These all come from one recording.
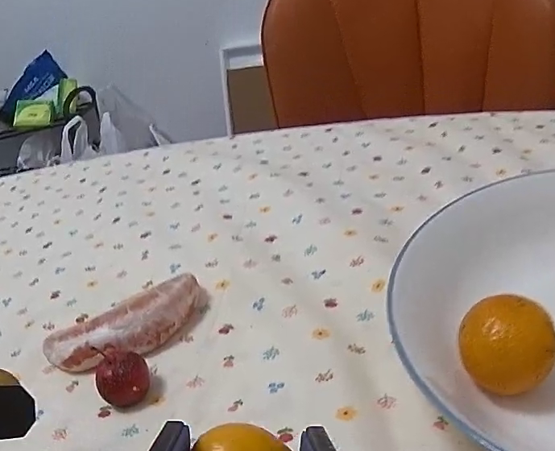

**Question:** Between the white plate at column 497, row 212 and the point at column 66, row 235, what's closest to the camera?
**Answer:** white plate at column 497, row 212

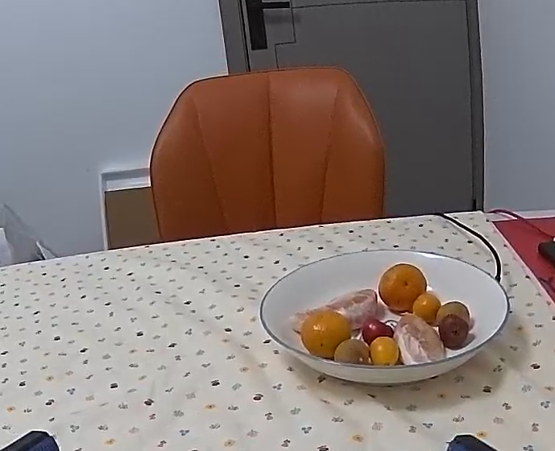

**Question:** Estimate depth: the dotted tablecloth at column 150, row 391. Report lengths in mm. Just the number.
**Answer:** 463

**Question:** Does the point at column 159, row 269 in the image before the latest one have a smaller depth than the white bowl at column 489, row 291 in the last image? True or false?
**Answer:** true

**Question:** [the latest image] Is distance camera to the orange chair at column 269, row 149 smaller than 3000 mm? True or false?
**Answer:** true

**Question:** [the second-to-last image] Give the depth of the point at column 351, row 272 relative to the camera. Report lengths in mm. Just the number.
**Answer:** 314

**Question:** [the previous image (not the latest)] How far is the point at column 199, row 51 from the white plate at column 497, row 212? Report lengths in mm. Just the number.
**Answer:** 1782

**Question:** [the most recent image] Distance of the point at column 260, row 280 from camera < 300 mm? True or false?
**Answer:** false

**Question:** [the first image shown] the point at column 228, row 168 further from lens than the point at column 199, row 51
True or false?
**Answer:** false

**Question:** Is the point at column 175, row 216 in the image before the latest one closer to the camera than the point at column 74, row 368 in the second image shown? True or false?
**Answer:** true

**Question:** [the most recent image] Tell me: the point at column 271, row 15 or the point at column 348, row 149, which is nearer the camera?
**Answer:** point at column 348, row 149

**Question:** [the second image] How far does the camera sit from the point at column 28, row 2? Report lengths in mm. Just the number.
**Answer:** 1939

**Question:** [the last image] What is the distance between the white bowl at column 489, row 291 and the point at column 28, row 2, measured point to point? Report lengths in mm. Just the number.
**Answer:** 1997

